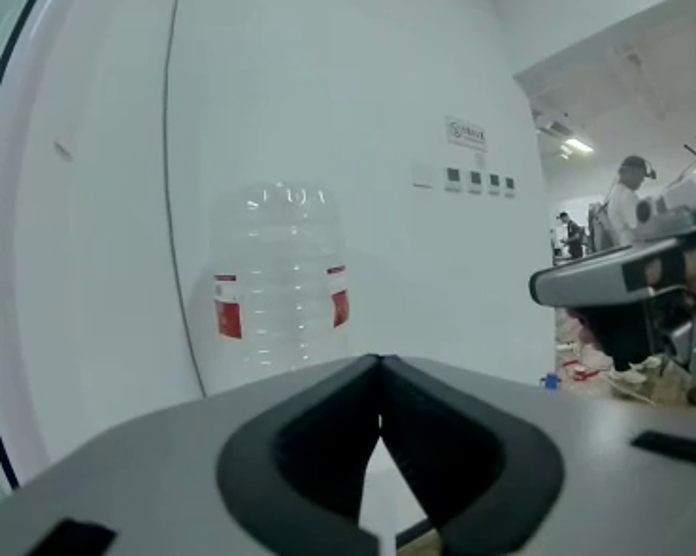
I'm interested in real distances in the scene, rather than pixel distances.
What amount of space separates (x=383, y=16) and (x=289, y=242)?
1.056m

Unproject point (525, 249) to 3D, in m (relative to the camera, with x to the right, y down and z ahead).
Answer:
(0.858, -0.111, 1.233)

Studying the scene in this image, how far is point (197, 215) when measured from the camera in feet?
2.055

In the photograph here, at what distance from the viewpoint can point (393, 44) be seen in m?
0.838

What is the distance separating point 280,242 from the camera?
1.412ft

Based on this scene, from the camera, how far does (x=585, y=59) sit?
948 millimetres

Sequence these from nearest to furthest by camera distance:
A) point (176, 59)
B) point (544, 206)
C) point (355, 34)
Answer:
point (176, 59) → point (355, 34) → point (544, 206)

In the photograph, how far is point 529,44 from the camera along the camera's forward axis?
108.8 cm

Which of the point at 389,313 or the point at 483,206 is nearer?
the point at 389,313

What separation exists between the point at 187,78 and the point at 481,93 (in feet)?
4.071

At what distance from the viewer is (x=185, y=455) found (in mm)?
50

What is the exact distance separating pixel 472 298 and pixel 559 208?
519.5cm

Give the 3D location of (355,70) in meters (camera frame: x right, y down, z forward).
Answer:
(0.017, -0.680, 0.778)

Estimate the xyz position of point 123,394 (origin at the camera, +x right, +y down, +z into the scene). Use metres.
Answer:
(-0.516, 0.291, 0.571)

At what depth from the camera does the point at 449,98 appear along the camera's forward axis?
3.205 ft

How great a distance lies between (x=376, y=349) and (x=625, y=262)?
0.771 m

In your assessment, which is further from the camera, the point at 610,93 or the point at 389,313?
the point at 610,93

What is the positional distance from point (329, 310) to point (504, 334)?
40.25 inches

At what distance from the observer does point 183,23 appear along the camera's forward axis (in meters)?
0.532

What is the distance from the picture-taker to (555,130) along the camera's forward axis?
3254 millimetres

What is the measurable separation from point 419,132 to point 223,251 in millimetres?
810

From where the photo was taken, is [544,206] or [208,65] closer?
[208,65]

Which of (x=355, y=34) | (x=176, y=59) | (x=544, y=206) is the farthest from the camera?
(x=544, y=206)
